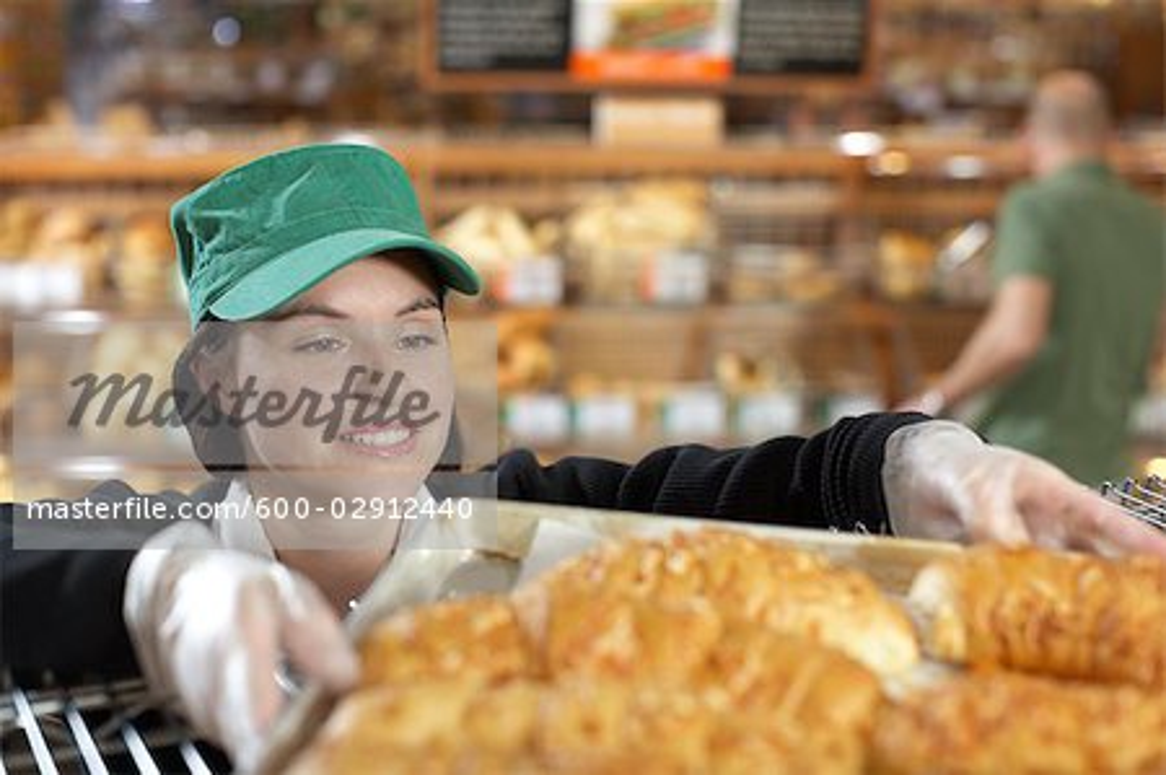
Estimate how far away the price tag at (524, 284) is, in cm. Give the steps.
Edge pixels: (493, 285), (563, 285)
Actual size ~ 20.1 cm
Size in pixels = 563 - 493 = 70 px
Focal length ~ 1540 px
Depth = focal length * actual size / size in pixels = 1540 * 20.1 / 70 = 442.2 cm
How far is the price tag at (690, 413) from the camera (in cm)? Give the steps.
Edge pixels: (662, 413), (725, 413)
Actual size ~ 18.4 cm
Size in pixels = 725 - 662 = 63 px
Depth = focal length * actual size / size in pixels = 1540 * 18.4 / 63 = 449.8 cm
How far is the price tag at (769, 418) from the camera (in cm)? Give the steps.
Edge pixels: (736, 416), (803, 416)
Actual size ~ 19.8 cm
Size in pixels = 803 - 736 = 67 px
Depth = focal length * actual size / size in pixels = 1540 * 19.8 / 67 = 455.1 cm
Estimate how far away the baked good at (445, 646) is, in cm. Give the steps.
Edge pixels: (358, 646), (528, 640)
Actual size ~ 11.1 cm
Size in pixels = sqrt((528 - 358)**2 + (646 - 640)**2) = 170 px
Depth = focal length * actual size / size in pixels = 1540 * 11.1 / 170 = 100.6 cm
